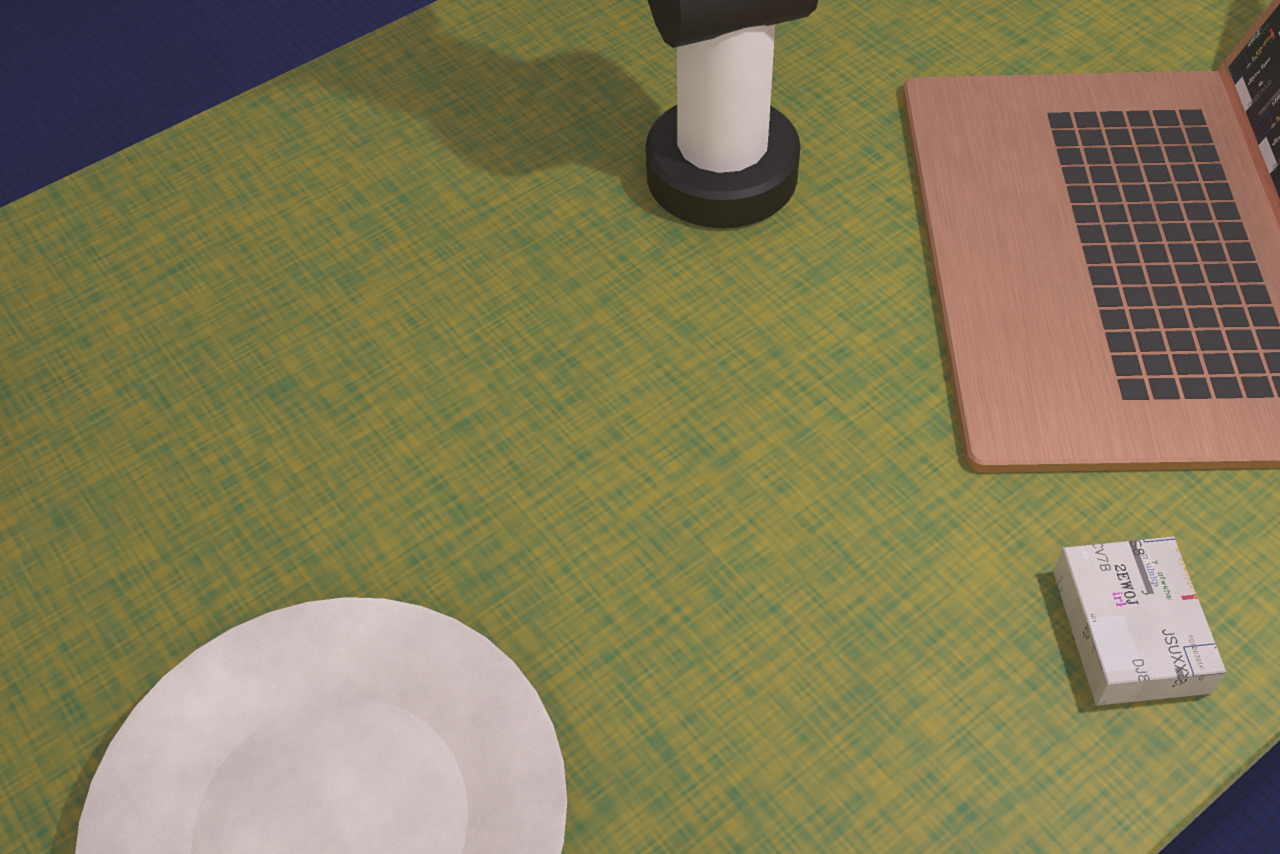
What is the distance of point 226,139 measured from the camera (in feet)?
3.373

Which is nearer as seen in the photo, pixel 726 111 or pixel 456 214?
pixel 726 111

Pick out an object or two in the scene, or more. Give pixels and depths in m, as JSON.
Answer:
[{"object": "box", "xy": [1137, 621], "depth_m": 0.740}]

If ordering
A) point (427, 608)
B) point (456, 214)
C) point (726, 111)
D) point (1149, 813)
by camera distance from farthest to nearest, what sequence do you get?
point (456, 214) > point (726, 111) > point (427, 608) > point (1149, 813)

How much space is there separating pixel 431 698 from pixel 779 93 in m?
0.543

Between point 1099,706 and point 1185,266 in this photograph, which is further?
point 1185,266

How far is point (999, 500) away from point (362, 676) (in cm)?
38.4

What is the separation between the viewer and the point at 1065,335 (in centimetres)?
87.8

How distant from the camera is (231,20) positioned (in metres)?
2.415

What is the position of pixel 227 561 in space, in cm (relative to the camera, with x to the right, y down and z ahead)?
(-24.3, 7.9, 80.9)

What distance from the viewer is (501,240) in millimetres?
958

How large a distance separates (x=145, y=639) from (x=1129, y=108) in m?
0.762

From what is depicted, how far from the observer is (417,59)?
1.077m

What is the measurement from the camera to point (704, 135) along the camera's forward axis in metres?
0.920

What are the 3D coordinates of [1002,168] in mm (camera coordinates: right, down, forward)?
(255, -182, 970)

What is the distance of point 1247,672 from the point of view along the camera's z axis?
750mm

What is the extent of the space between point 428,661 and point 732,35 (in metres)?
0.420

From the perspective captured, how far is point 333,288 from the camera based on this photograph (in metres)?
0.936
